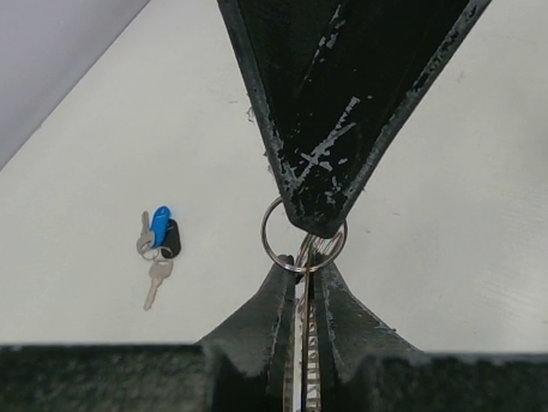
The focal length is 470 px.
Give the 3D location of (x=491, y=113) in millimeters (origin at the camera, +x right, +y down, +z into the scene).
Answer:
(209, -89, 438)

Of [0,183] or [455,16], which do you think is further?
[0,183]

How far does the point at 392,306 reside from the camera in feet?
1.23

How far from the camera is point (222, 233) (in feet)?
1.55

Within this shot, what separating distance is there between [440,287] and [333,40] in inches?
12.20

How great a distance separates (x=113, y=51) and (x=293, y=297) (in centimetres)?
72.0

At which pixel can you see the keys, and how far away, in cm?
[157,237], 49.4 cm

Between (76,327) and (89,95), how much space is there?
35.6cm

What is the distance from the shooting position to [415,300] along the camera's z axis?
369 millimetres

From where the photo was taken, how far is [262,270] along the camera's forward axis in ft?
1.43

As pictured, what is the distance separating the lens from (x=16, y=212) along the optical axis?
60.2 cm

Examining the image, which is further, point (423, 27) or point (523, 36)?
point (523, 36)

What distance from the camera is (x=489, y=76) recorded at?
46.2 cm

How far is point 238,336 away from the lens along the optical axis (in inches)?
3.25

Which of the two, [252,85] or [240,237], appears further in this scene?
[240,237]

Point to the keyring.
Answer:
[269,245]

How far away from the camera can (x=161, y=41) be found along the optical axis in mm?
701

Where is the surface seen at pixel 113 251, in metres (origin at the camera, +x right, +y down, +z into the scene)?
(-0.170, 0.048, 0.512)

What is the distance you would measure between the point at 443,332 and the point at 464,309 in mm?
25
